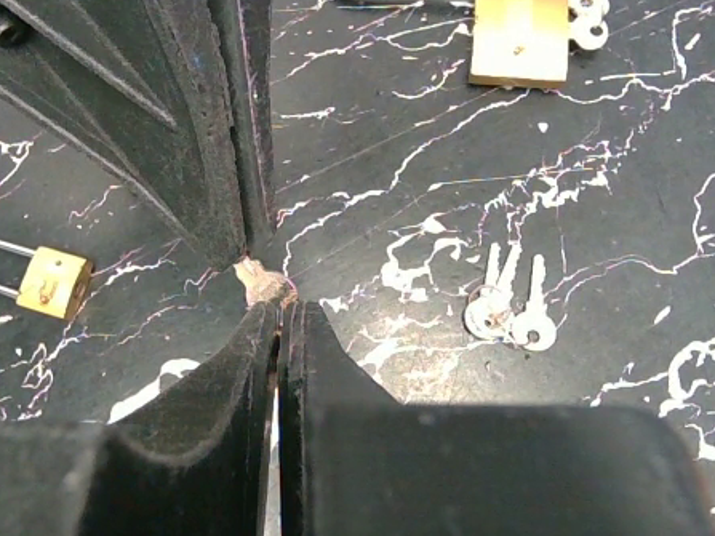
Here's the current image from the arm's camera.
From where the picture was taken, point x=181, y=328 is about 29.0 cm away.
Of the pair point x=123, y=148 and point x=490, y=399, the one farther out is point x=490, y=399.
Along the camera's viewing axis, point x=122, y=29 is 12.3 cm out.
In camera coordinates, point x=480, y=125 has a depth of 31.0 cm.
